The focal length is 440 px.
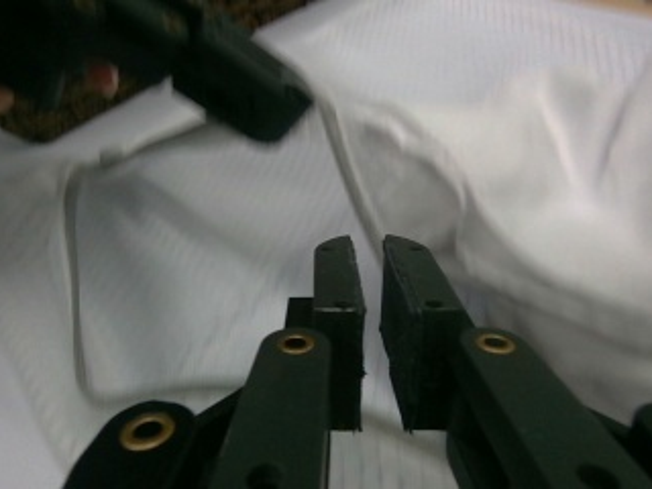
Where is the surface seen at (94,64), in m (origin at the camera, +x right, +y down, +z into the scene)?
(-0.065, -0.051, 0.125)

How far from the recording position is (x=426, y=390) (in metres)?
0.077

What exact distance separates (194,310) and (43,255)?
78mm

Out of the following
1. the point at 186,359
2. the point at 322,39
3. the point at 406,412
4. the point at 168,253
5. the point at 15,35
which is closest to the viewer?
the point at 406,412

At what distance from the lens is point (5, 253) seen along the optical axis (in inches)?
7.61

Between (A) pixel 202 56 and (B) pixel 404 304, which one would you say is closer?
(B) pixel 404 304

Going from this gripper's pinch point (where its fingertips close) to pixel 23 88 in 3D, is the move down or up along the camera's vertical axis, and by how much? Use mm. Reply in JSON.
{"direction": "up", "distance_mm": 53}

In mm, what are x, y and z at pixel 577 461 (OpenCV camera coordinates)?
(27, 24, 47)

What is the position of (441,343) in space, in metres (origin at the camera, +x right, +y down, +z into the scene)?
(0.020, 0.017, 0.076)

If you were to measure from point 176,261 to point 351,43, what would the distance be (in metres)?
0.215

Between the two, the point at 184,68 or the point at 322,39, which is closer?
the point at 184,68

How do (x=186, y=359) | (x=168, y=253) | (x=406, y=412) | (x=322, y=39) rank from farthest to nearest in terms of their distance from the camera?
(x=322, y=39) > (x=168, y=253) > (x=186, y=359) > (x=406, y=412)

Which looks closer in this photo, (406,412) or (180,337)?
(406,412)

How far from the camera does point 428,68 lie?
0.290 meters

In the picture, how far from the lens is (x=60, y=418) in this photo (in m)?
0.145

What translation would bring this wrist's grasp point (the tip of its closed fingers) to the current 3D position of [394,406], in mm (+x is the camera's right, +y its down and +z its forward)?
(12, 45, 28)

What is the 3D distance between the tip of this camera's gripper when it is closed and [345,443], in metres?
0.058

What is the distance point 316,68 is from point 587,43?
0.634 feet

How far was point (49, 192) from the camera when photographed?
22.0 centimetres

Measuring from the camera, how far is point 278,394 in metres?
0.059

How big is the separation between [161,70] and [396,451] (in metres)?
0.128

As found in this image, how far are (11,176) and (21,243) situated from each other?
57 mm

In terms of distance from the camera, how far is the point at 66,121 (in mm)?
252

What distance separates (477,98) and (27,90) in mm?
226

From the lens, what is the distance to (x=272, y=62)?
0.430ft

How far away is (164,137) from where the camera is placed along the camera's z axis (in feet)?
0.811

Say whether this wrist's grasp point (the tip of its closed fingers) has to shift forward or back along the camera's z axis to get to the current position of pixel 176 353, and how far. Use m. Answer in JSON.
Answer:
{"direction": "forward", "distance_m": 0.046}
